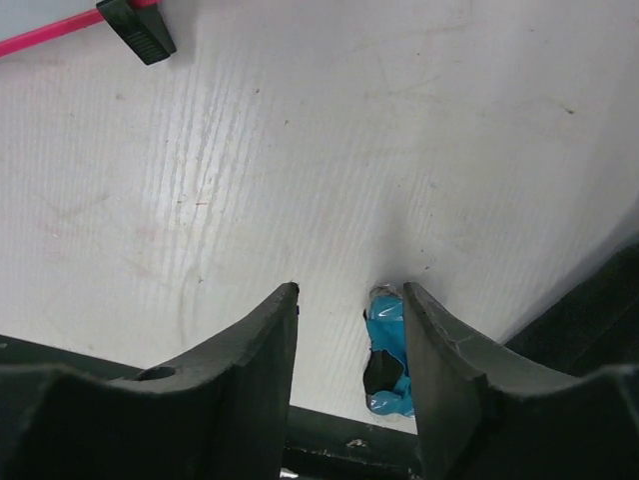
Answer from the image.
Estimate the distance from the camera to the spot at (615, 102). A rough figure will do. Write numbers in words. Answer: twenty-one centimetres
please estimate depth for the spot at (54, 301)
A rough figure will do. Write numbers in words. Answer: twenty-six centimetres
Hey, which is nearer the camera, the spot at (515, 232) or the spot at (375, 425)? Answer: the spot at (515, 232)
Depth of the spot at (13, 304) from the viewer? A rough figure will do. Write numbers in words. Answer: twenty-six centimetres
Depth reading at the spot at (516, 331)? A rough figure will do. Write numbers in words. Answer: twenty-four centimetres
What's the depth to the spot at (624, 334)? A rough figure will do. Write numbers in words. Answer: twenty centimetres
Let me check the distance from the spot at (516, 331) to the spot at (13, 304). A rough figure will do. Write numbers in words. Answer: twenty-nine centimetres
